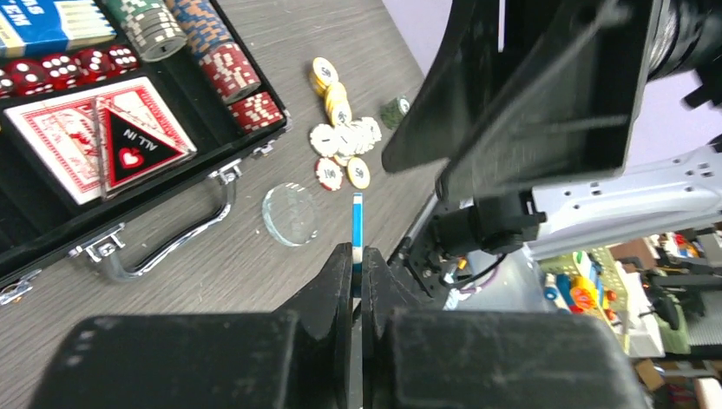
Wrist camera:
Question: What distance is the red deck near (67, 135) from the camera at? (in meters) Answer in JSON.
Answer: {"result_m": 0.229}

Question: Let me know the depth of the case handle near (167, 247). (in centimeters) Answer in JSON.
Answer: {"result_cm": 26.8}

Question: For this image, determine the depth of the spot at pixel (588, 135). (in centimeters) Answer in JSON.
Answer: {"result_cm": 16.2}

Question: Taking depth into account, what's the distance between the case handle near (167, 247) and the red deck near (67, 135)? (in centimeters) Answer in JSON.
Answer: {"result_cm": 9.3}

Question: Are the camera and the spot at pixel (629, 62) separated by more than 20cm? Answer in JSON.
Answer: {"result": false}

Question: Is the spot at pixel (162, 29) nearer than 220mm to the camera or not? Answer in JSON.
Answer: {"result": false}

